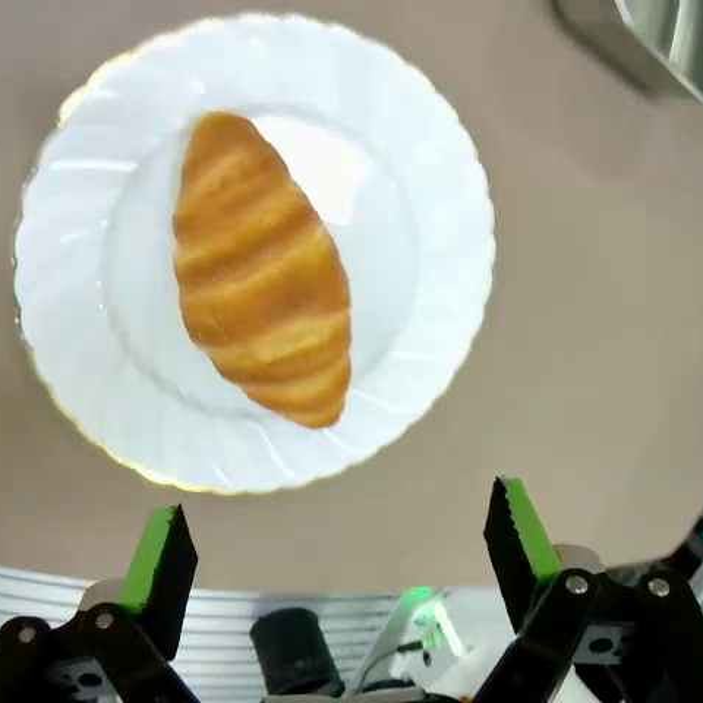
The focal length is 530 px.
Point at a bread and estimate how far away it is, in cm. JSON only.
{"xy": [259, 271], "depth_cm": 19.5}
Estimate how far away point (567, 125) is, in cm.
24.8
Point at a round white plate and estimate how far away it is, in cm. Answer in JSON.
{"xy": [380, 154], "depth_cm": 22.2}
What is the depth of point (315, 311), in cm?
20.3
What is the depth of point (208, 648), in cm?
55.6
